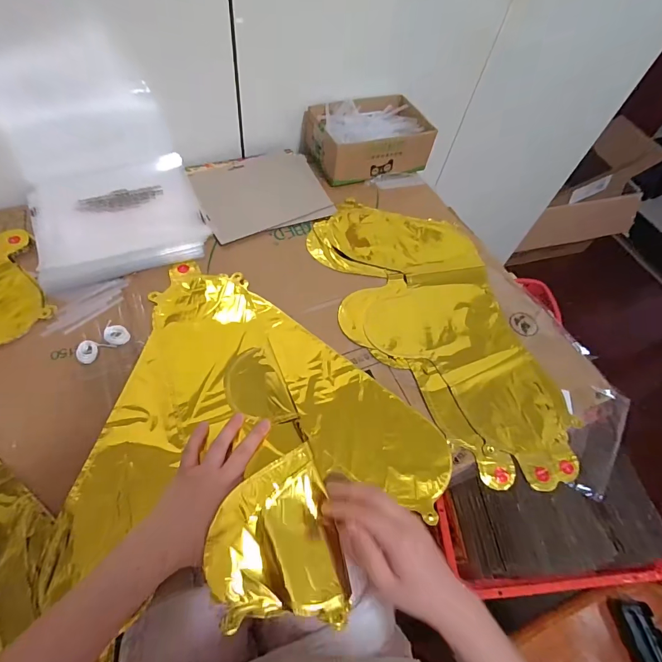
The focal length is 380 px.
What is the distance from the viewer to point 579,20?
68.5cm

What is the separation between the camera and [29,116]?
0.476 m

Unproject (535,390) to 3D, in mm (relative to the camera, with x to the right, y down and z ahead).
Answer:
(246, 73, 472)

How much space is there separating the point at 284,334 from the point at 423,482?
227 mm

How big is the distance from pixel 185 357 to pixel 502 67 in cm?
80.4

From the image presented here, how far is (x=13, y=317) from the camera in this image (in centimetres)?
42.9

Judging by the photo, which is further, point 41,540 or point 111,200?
point 111,200

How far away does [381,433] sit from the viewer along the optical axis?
41.8 centimetres

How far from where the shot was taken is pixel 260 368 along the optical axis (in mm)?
429

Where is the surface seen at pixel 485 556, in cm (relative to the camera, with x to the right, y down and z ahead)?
(23.4, 34.6, 58.2)

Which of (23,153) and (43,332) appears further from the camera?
(23,153)

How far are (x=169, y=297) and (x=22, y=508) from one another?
269 mm

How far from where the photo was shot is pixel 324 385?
43.7 centimetres

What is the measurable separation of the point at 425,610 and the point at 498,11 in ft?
2.855

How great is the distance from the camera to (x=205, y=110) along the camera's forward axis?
23.51 inches

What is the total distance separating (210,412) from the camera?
405mm

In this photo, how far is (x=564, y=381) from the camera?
0.499 metres

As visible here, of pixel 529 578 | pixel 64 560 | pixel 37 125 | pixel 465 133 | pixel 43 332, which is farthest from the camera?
pixel 465 133

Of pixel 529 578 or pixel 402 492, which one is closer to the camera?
pixel 402 492

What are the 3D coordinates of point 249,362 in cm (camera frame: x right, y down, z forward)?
(-9.6, 3.8, 42.9)

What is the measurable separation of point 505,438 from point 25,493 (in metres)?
0.494

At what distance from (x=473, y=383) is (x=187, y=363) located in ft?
1.125

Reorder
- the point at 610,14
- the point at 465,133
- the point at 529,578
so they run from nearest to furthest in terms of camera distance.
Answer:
the point at 529,578 → the point at 610,14 → the point at 465,133
